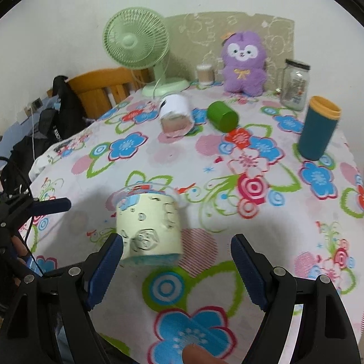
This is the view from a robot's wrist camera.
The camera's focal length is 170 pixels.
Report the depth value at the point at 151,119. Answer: 15.9 in.
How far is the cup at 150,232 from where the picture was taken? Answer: 5.4 in.
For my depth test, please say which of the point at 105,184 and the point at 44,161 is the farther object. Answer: The point at 44,161.
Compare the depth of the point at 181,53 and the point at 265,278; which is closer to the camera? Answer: The point at 265,278.
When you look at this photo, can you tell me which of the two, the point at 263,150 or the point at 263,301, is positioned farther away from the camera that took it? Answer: The point at 263,150.
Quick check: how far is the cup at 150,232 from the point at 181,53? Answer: 25.5 in.
